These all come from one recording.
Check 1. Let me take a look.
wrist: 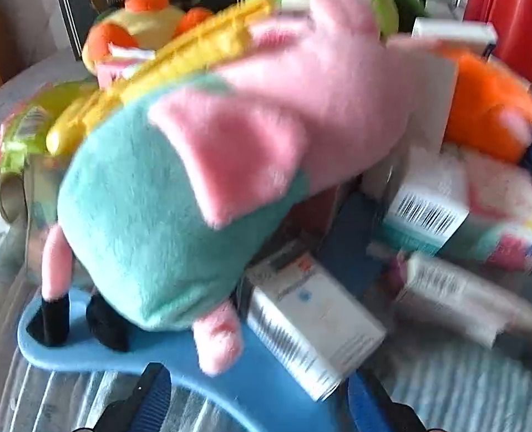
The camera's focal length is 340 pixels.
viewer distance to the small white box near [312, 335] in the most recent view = 0.12 m
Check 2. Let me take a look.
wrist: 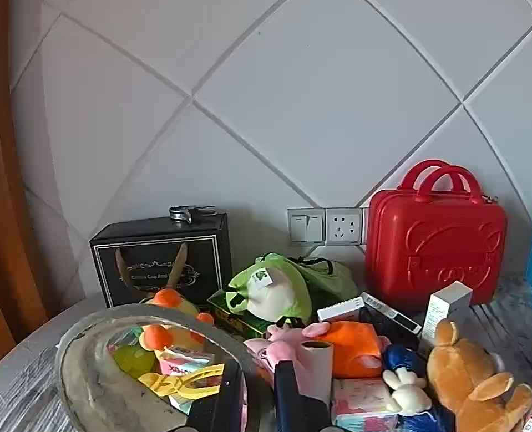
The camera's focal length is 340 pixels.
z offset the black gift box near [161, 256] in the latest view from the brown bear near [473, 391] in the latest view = 0.32 m
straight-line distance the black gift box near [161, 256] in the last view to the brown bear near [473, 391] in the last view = 0.57 m
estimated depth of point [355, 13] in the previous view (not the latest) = 0.13 m
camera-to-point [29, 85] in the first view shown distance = 0.40 m
